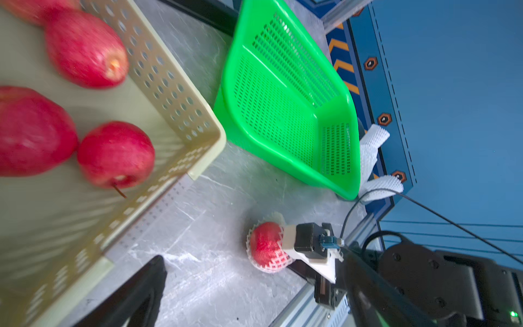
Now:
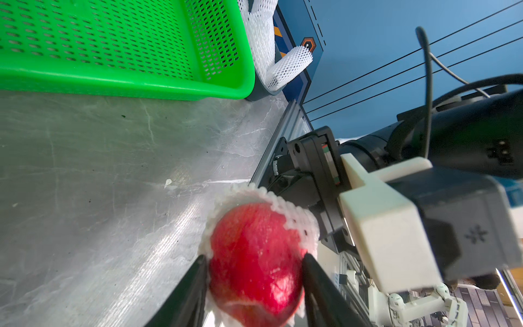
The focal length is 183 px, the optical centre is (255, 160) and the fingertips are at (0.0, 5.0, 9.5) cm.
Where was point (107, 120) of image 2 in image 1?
[270, 179]
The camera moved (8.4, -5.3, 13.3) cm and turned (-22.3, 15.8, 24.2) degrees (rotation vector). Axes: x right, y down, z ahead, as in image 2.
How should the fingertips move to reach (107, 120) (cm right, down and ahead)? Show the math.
Same point in image 1: (270, 179)
Lens distortion: small
With the camera's turn undone = (270, 179) rotated by (22.3, -15.8, -24.2) degrees = (211, 111)
Disparity in x = 211 − 107 = 104 px
Pixels from centre = 211 − 255 = -44 px
Depth = (focal length × move right − pixels from centre × move ahead) ÷ disparity = (183 × 8.4 − (-44) × 13.3) ÷ 104 = (1537.2 − (-585.2)) ÷ 104 = 2122.4 ÷ 104 = 20.4 cm
Right of the camera ≈ -16.5 cm
Down from the camera ≈ -4.2 cm
Offset = (right, down, depth) − fingertips = (-16.5, -4.2, 20.4) − (0.0, 5.0, 9.5) = (-16.5, -9.2, 10.9) cm
Would closing now pinch that exact spot? no
